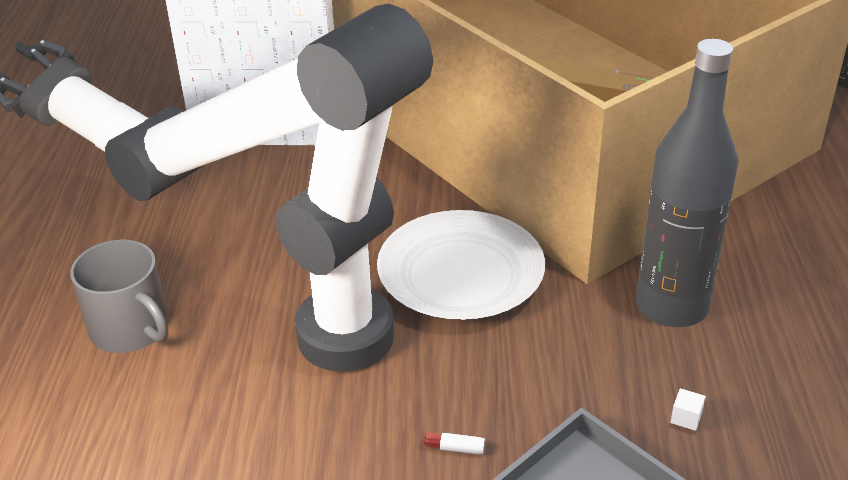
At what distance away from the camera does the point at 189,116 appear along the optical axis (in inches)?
41.90

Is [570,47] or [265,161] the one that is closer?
[265,161]

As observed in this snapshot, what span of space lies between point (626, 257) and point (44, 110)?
26.31 inches

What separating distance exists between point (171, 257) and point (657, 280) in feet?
1.74

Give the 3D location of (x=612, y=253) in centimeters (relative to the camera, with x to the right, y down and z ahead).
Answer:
(20.2, 1.4, 116.4)

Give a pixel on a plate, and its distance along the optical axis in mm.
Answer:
(461, 264), 1187 mm

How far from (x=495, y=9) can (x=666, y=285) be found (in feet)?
2.30

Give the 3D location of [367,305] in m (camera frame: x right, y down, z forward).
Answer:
(-0.055, 0.064, 1.060)

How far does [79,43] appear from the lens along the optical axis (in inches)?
62.83

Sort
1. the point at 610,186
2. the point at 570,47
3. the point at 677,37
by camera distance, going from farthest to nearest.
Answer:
1. the point at 570,47
2. the point at 677,37
3. the point at 610,186

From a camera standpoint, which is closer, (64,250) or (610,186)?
(610,186)

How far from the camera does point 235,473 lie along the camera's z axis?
977 millimetres

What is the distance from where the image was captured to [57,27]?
163.5 cm

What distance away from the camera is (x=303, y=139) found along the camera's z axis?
137.2 centimetres

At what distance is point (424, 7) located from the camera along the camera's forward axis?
119.9 centimetres

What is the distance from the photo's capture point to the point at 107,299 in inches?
41.40

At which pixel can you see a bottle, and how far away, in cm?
[689, 199], 100.8 cm

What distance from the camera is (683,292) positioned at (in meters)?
1.08

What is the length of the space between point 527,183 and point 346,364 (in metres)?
0.29
